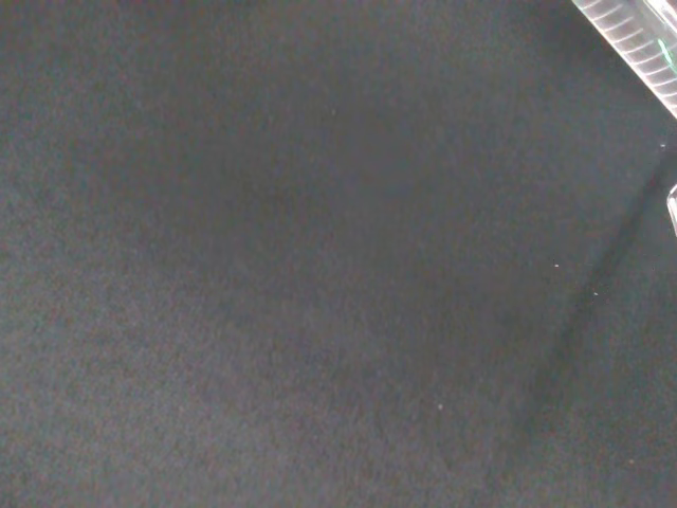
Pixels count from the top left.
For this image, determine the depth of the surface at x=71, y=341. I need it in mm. 249 mm.
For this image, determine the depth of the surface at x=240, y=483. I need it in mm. 243 mm.
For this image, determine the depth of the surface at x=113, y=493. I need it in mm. 245 mm.
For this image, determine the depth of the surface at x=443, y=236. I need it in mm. 246 mm.
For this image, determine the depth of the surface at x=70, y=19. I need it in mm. 256 mm.
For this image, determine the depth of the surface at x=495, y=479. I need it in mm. 240 mm.
